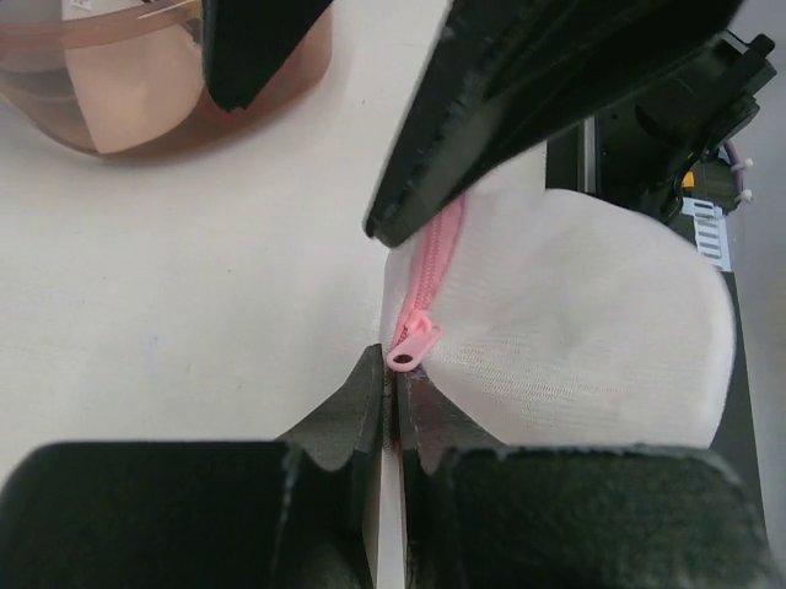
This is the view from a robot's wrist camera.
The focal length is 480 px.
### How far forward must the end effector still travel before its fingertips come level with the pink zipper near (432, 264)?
0.027 m

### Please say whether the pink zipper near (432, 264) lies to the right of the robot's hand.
yes

